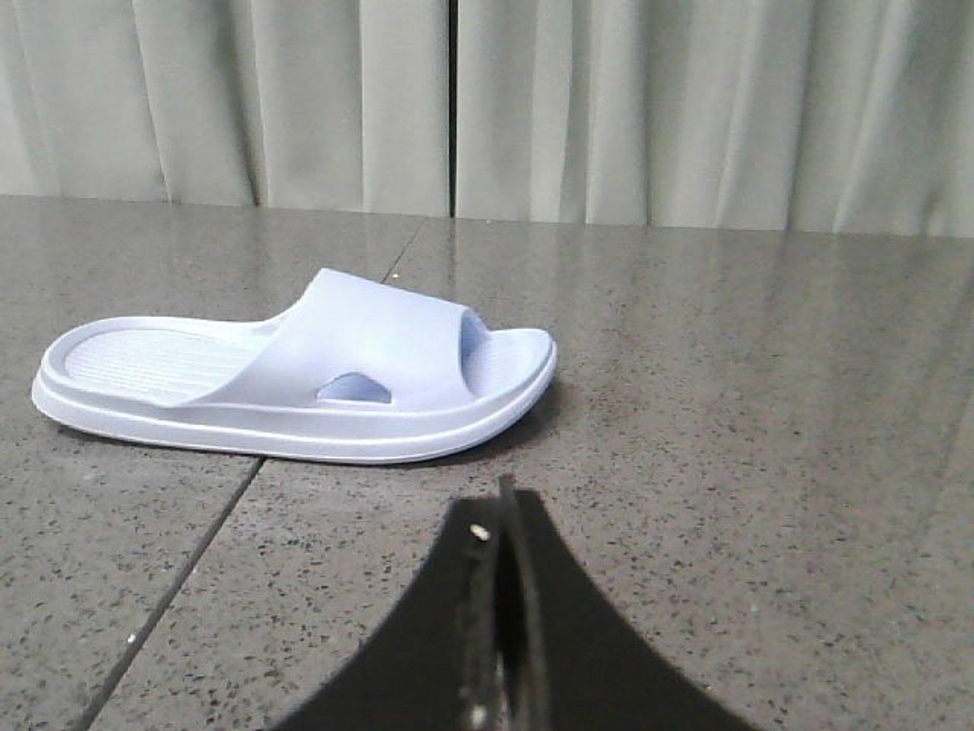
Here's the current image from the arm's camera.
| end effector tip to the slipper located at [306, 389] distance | 0.209m |
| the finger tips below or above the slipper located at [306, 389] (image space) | below |
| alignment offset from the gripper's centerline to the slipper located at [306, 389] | 0.077m left / 0.054m down |
